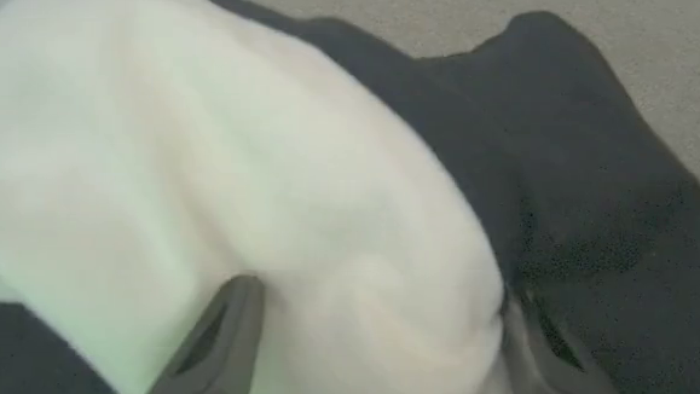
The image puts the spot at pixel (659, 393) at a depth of eleven centimetres.
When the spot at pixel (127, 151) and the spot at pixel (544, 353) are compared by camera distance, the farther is the spot at pixel (127, 151).
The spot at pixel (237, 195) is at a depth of twelve centimetres.
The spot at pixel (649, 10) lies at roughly forty-one centimetres from the camera.
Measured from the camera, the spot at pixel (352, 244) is eleven centimetres away.
